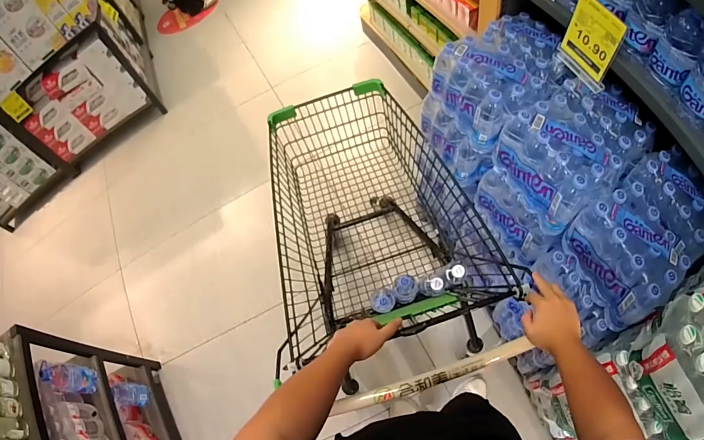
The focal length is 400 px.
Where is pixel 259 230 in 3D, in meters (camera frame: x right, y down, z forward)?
(-0.458, 0.052, 1.915)

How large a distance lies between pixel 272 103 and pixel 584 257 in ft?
6.25

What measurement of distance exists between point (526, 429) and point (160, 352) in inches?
65.23

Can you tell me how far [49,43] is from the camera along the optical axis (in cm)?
152.3

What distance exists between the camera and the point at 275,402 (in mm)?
434

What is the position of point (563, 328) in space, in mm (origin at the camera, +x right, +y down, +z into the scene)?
(338, 166, 543)

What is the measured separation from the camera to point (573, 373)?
0.45 m

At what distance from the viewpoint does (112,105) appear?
2148 mm

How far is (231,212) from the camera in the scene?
1.95 m

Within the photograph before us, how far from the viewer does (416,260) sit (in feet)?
4.06

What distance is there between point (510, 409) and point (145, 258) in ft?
6.38

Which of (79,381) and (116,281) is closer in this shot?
(79,381)

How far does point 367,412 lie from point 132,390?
0.97 metres

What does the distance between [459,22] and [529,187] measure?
784 millimetres

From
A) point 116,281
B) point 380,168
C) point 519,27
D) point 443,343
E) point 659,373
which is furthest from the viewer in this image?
point 116,281

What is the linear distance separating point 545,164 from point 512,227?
246 millimetres

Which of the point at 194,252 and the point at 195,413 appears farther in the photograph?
the point at 194,252

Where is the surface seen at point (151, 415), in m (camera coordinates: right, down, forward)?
(-0.864, 0.838, 1.389)

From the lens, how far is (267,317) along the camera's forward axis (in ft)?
5.58

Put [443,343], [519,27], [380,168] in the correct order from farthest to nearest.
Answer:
[443,343]
[380,168]
[519,27]

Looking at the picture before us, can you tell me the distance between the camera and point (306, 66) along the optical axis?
2437mm

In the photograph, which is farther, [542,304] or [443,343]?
[443,343]

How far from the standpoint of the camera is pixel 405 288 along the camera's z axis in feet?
3.42
